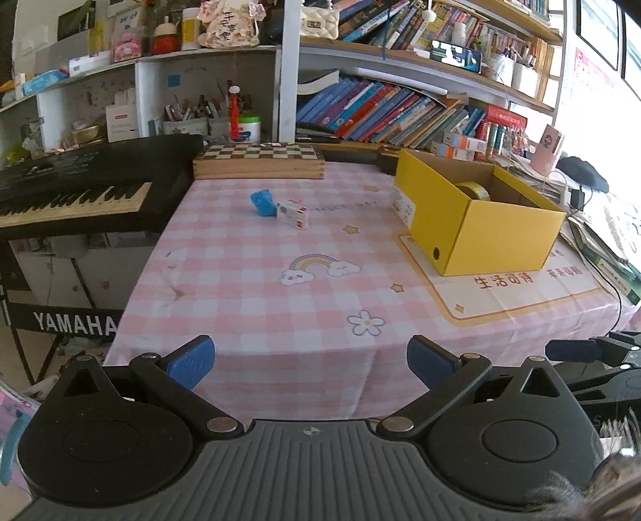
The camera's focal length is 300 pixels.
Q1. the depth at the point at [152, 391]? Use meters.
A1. 0.070m

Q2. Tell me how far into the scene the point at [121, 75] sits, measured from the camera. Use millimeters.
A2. 738mm

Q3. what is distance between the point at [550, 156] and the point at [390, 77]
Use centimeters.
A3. 54.9cm

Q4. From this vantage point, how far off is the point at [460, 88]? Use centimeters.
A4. 81.2cm

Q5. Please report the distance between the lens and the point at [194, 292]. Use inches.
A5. 12.9in

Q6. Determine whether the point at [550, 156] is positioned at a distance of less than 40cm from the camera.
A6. nope

